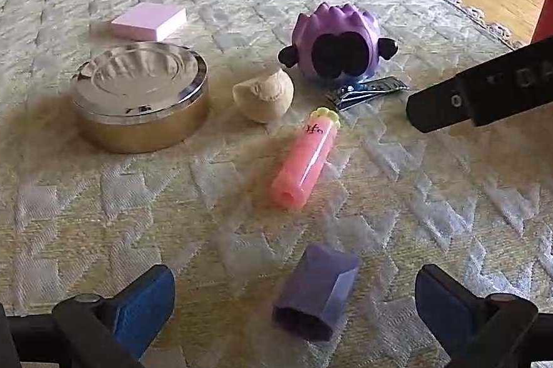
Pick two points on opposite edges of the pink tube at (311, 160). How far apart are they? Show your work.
Real size ≈ 1.7 cm
Edge pixels: (289, 150), (323, 166)
Size in pixels = √((323 − 289)² + (166 − 150)²) = 38 px
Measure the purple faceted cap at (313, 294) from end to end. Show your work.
Real size ≈ 3.4 cm
Edge pixels: (299, 335), (330, 248)
Size in pixels = √((330 − 299)² + (335 − 248)²) = 92 px
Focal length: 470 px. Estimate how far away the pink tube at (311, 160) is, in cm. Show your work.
Depth = focal length × real size / size in pixels = 470 × 1.7 / 38 = 21.0 cm
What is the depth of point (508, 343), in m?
0.073
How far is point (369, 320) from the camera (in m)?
0.163
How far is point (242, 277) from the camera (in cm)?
17.5
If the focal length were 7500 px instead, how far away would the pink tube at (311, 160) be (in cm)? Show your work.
Depth = focal length × real size / size in pixels = 7500 × 1.7 / 38 = 335.5 cm
